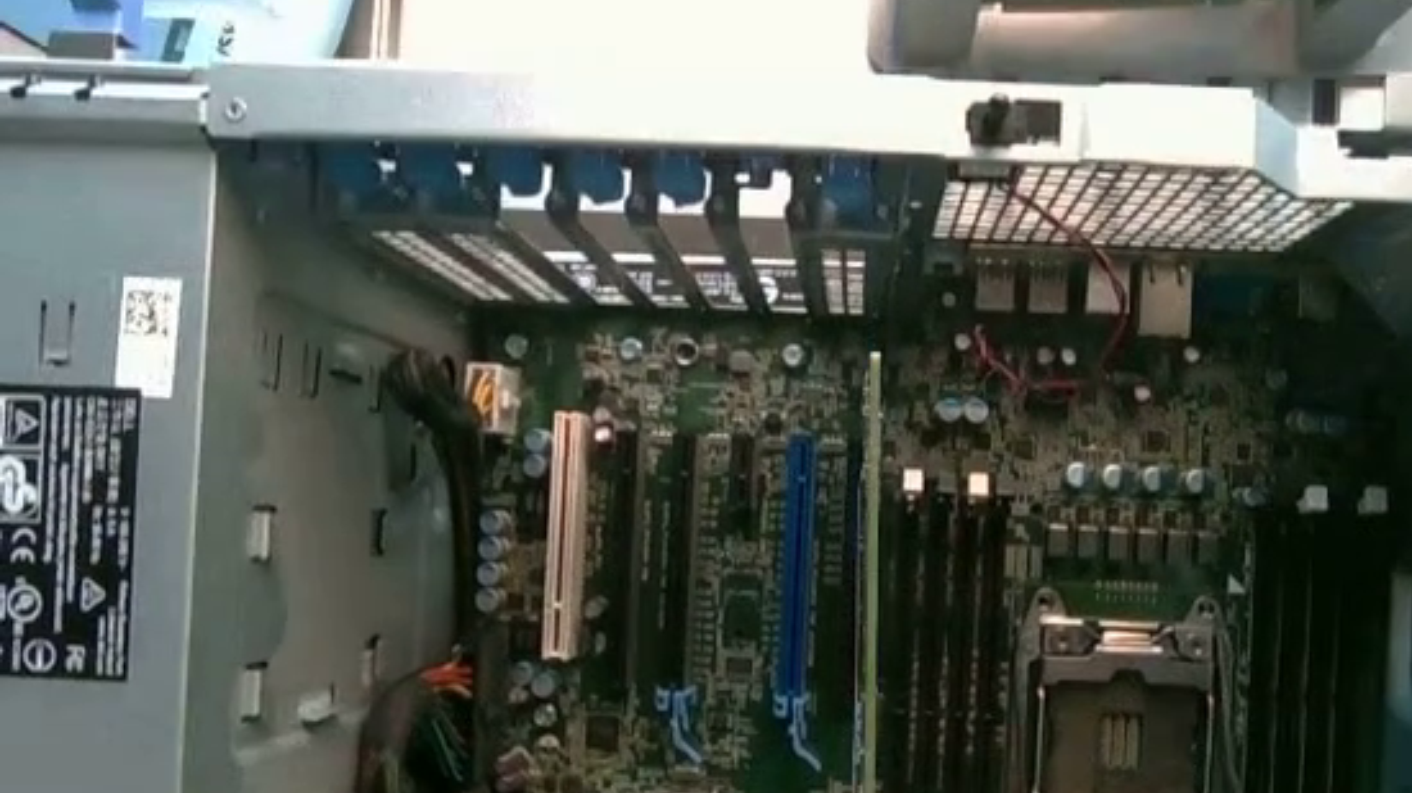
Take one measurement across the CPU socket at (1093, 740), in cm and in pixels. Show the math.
Actual span ≈ 7.0 cm
Endpoints: (1012, 740), (1213, 740)
Span in the image = 1213 - 1012 = 201 px
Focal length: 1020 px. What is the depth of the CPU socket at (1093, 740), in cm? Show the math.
Depth = focal length × actual span / span in the image = 1020 × 7.0 / 201 = 35.5 cm
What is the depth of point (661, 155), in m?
0.240
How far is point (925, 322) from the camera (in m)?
0.359
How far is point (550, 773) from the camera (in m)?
0.361
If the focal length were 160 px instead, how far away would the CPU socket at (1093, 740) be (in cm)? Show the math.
Depth = focal length × actual span / span in the image = 160 × 7.0 / 201 = 5.6 cm
